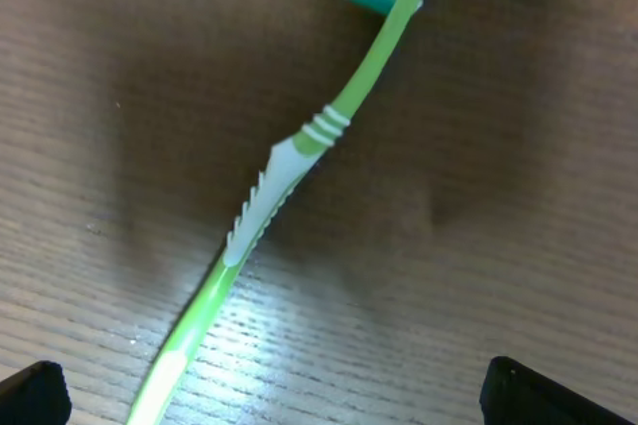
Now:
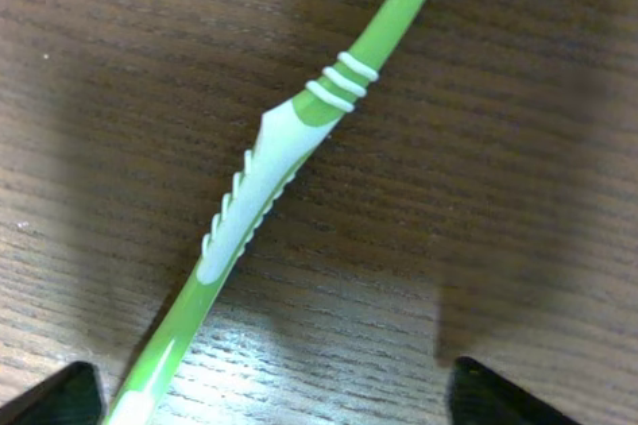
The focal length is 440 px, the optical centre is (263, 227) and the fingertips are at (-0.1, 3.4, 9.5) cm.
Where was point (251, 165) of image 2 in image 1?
[263, 181]
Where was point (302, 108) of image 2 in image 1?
[299, 144]
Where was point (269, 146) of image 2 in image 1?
[275, 169]
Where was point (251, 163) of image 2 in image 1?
[263, 180]
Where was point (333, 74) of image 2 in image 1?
[320, 121]
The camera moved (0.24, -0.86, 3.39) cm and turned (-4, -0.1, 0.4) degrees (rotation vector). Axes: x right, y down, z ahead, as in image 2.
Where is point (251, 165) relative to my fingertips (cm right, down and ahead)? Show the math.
Match in image 1: (263, 181)
Lens distortion: small
With the camera's turn undone = (263, 181) rotated by (4, 0.1, -0.4) degrees = (263, 150)
Disparity in y = 150 − 165 = -15 px
Pixels from centre = 150 − 227 = -77 px
Depth = (focal length × move down − pixels from centre × move ahead) / disparity = (440 × (-0.86) − (-77) × 3.39) / (-15) = (-378.4 − (-261.03)) / (-15) = -117.37 / (-15) = 7.8 cm
Right of the camera = (x − centre x) × depth / focal length = (251 − 263) × 7.8 / 440 = -0.2 cm
Down from the camera = (y − centre y) × depth / focal length = (165 − 227) × 7.8 / 440 = -1.1 cm
From the fingertips = (right, down, depth) − fingertips = (-0.2, -1.1, 7.8) − (-0.1, 3.4, 9.5) = (-0.1, -4.5, -1.7) cm
If I closed now, would that point be between the fingertips? no
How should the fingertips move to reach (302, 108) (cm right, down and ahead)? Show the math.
Match in image 1: (299, 144)
Lens distortion: small
With the camera's turn undone = (299, 144) rotated by (4, 0.1, -0.4) degrees = (300, 111)
Disparity in y = 111 − 108 = 3 px, too small to triangulate
Depth ≈ 8.0 cm
Right of the camera = (x − centre x) × depth / focal length = (302 − 263) × 8.0 / 440 = 0.7 cm
Down from the camera = (y − centre y) × depth / focal length = (108 − 227) × 8.0 / 440 = -2.2 cm
From the fingertips = (right, down, depth) − fingertips = (0.7, -2.2, 8.0) − (-0.1, 3.4, 9.5) = (0.8, -5.6, -1.5) cm
If I closed now, would that point be between the fingertips? no
